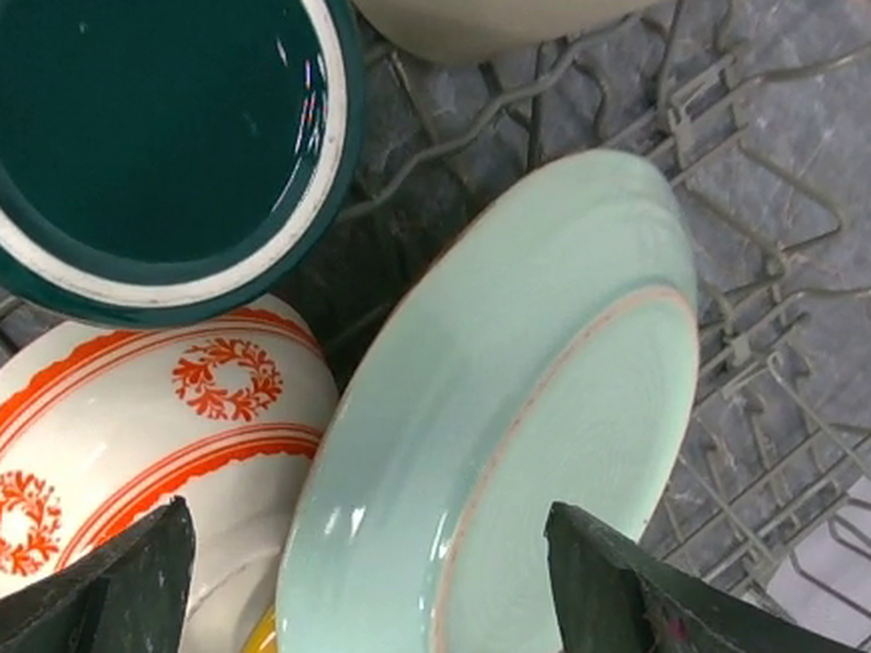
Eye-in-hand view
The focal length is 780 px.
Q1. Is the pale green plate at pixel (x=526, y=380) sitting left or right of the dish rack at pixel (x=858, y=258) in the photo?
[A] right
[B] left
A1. B

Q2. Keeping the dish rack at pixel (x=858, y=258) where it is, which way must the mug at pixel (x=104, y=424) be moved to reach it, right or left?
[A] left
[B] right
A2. B

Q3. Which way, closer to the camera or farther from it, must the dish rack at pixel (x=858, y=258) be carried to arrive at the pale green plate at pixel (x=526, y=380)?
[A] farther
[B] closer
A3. B

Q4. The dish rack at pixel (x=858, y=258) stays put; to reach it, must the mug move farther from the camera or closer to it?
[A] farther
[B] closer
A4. A

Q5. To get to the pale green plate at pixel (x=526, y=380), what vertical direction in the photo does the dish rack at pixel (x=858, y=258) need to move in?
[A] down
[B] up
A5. A

